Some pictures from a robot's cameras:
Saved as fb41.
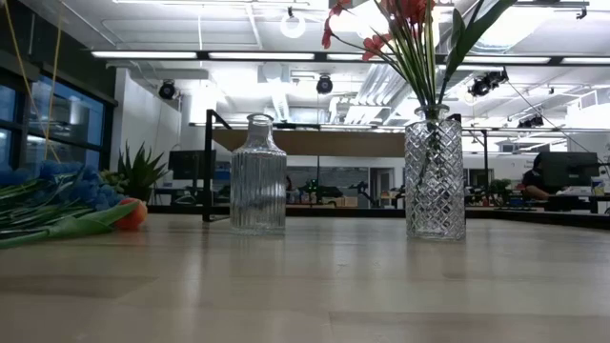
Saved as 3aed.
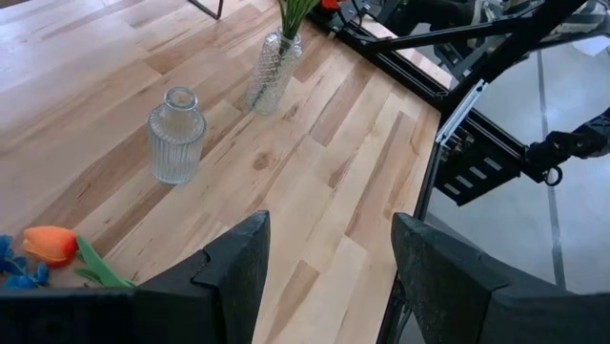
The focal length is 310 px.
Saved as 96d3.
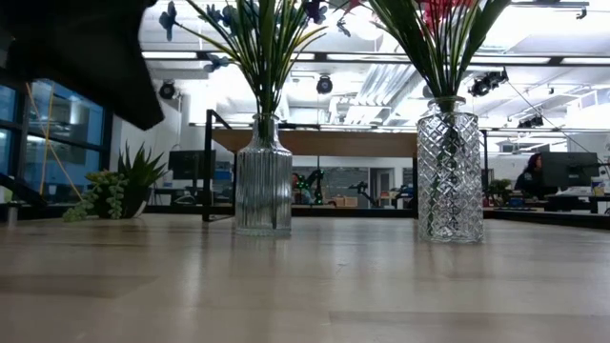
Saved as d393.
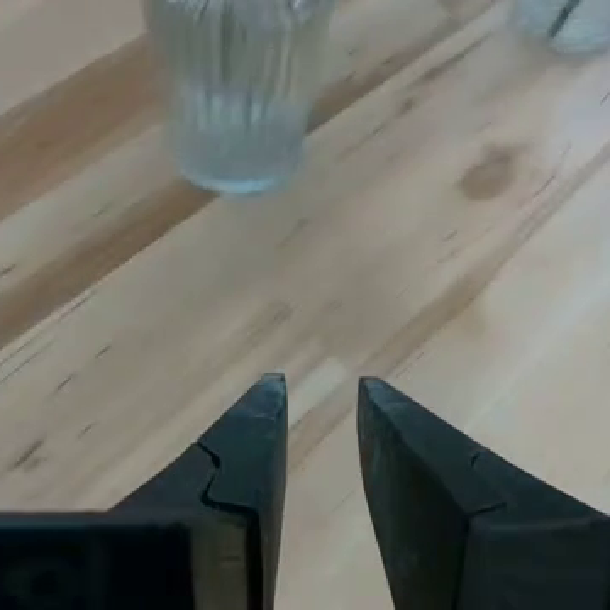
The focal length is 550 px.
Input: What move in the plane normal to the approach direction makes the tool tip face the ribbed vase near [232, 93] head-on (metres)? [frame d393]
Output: To line the gripper up with the ribbed vase near [232, 93], it should move 0.025 meters to the left and 0.060 meters up.
